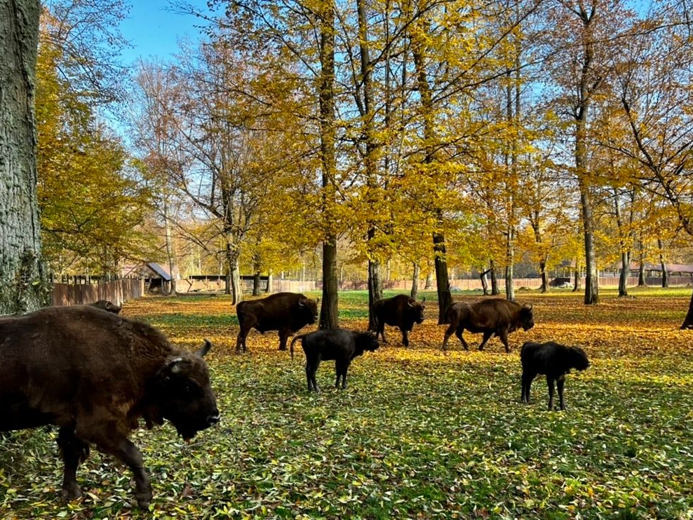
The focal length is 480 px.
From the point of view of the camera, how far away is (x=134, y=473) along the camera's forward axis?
390 centimetres

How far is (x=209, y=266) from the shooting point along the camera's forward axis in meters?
78.5

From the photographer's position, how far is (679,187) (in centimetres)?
1482

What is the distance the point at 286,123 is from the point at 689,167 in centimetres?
1248

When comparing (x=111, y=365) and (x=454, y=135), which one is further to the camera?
(x=454, y=135)

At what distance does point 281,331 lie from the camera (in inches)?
558

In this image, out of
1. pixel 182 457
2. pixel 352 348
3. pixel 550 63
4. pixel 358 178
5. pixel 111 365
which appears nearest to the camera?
pixel 111 365

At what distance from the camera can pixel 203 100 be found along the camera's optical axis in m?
16.8

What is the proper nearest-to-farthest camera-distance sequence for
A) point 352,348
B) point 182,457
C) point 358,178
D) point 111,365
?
point 111,365, point 182,457, point 352,348, point 358,178

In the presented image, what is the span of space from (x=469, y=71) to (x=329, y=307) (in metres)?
8.26

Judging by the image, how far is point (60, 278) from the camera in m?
35.1

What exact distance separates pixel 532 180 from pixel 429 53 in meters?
9.05

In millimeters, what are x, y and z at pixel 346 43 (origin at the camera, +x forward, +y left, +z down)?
(13995, -16, -6362)

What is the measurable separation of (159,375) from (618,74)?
16396mm

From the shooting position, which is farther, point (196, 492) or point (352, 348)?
point (352, 348)

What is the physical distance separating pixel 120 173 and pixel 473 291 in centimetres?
5057

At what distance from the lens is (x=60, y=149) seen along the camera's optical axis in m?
16.3

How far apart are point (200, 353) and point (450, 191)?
38.1 ft

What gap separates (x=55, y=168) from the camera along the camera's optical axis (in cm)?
1643

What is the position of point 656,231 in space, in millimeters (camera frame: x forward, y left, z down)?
(16062, -10623, -988)

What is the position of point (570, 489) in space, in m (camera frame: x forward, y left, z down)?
(4.69, -2.24, 2.29)

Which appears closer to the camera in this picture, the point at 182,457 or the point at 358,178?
the point at 182,457

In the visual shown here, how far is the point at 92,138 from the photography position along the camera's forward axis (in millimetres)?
18110
